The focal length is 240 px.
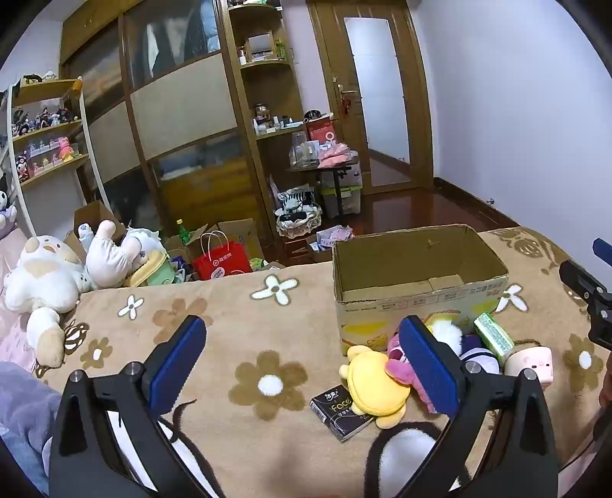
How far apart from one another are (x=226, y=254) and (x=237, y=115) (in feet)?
2.449

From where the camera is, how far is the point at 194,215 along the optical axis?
142.7 cm

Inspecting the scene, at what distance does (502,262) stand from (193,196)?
5.058 ft

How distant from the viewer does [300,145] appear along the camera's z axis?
121.9cm

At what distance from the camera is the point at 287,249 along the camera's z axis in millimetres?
1347

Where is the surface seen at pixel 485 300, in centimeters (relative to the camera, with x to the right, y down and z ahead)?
(23.9, 6.6, 23.5)

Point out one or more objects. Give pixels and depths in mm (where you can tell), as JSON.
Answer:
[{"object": "black tissue pack", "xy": [340, 416], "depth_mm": 211}, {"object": "red bag", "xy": [220, 262], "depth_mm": 963}, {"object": "pink pig squishy", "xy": [530, 362]}, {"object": "pink plush", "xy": [402, 364]}, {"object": "green tissue pack", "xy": [493, 337], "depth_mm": 210}, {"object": "yellow plush", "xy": [377, 385], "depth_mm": 223}]

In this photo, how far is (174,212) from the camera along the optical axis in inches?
55.34

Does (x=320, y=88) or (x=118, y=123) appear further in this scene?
(x=320, y=88)

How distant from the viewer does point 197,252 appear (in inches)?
41.19

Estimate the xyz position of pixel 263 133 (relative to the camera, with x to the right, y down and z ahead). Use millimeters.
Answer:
(-215, -637, 1164)

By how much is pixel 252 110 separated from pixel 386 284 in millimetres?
1304

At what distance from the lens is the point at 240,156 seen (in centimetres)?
126.8

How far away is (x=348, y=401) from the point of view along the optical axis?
231 mm

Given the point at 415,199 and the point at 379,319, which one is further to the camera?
the point at 415,199

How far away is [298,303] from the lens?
16.55 inches

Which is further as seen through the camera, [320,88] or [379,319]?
[320,88]

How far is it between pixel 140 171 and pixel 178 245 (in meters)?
0.644
